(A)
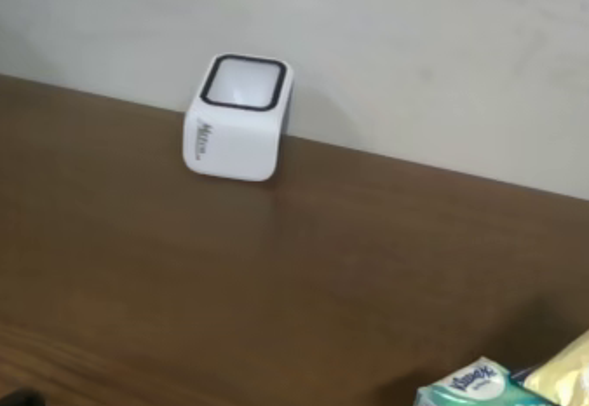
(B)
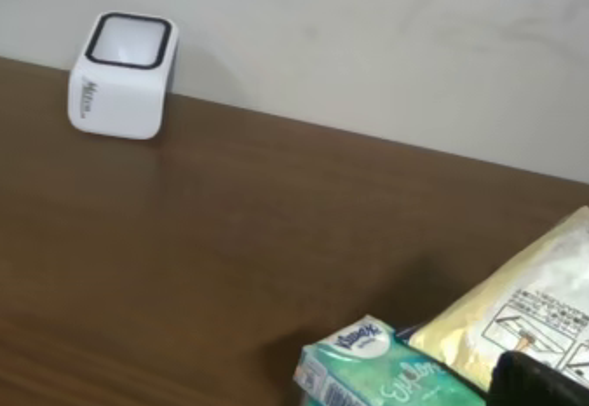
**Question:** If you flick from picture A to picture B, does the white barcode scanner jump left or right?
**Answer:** left

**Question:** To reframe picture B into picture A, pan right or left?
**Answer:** left

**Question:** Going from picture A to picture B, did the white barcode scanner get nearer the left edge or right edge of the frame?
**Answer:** left edge

